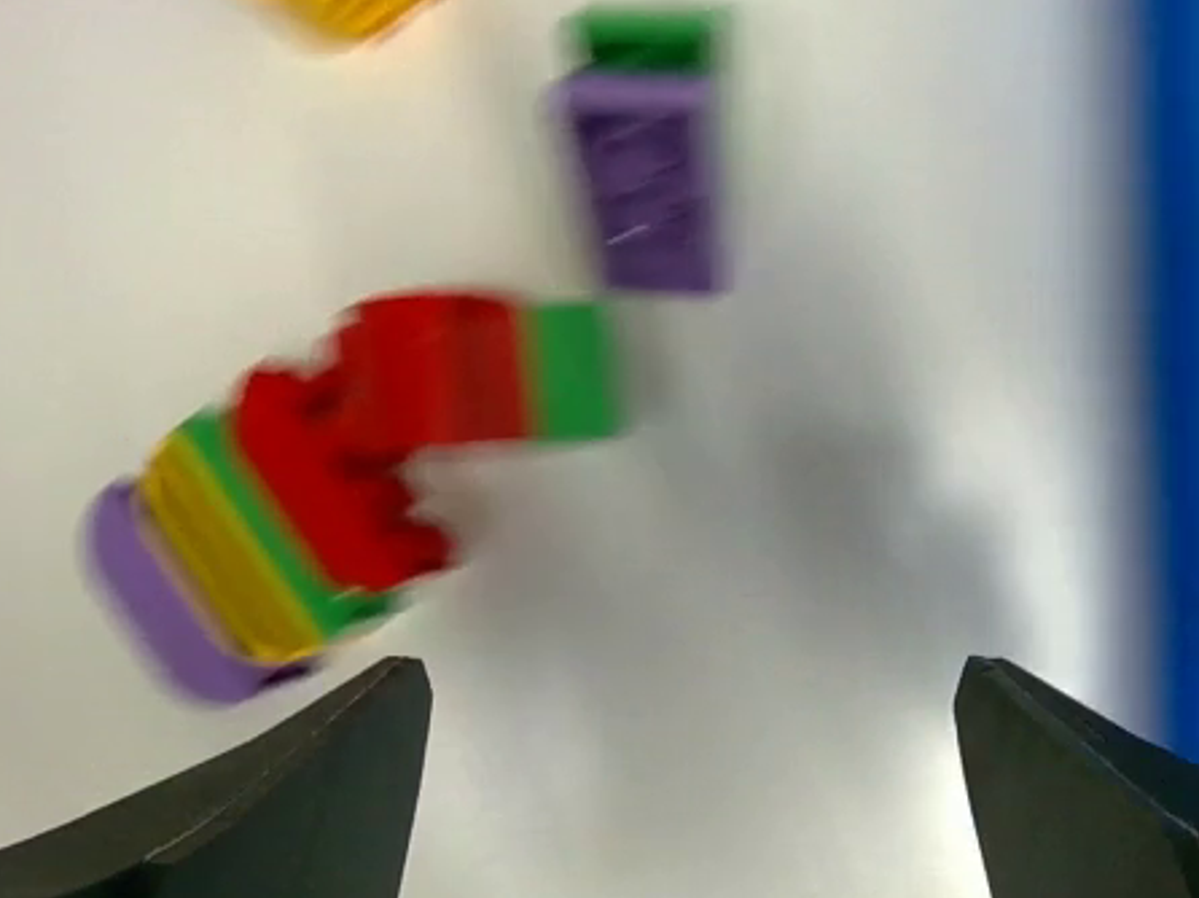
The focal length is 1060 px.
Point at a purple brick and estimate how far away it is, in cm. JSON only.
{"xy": [643, 125], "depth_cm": 21.5}
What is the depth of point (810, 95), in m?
0.261
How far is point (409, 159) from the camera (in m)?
0.274
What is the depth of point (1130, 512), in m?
0.255
